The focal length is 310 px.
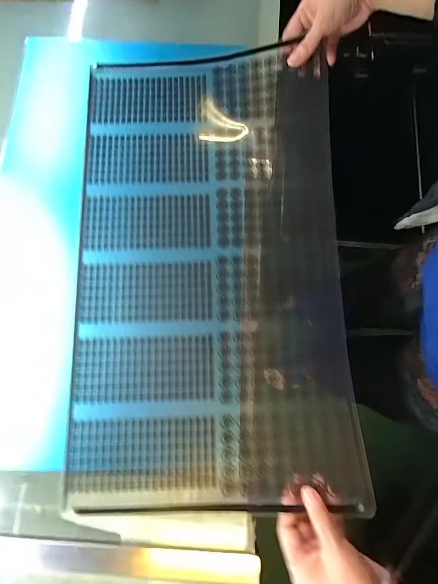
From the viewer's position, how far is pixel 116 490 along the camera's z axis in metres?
0.363

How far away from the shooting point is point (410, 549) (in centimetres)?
82.2

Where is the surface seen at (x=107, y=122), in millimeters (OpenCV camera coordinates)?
(-169, -258, 468)

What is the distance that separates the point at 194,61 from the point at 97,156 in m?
0.216

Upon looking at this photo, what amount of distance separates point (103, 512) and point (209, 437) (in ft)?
0.480

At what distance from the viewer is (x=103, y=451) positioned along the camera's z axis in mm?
372

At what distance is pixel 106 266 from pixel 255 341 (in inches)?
8.74

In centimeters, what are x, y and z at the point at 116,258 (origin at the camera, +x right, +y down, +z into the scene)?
(-13.8, -4.5, 41.8)

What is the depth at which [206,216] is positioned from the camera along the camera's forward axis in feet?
1.426

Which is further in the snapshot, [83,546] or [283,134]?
[283,134]

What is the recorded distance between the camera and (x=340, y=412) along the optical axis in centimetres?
37.9

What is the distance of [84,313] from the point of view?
40.3 centimetres

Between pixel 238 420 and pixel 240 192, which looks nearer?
pixel 238 420

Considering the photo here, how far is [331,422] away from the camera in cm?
37.5

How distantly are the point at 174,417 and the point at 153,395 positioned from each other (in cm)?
3.7

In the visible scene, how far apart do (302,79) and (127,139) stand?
27.3cm

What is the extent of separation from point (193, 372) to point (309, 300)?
18.3 centimetres

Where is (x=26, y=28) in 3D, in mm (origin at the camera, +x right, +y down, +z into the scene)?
(-370, -507, 593)

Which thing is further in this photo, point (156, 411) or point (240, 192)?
point (240, 192)

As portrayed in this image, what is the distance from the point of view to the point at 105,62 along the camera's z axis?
1.652 feet

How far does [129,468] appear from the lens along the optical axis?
36.9 cm
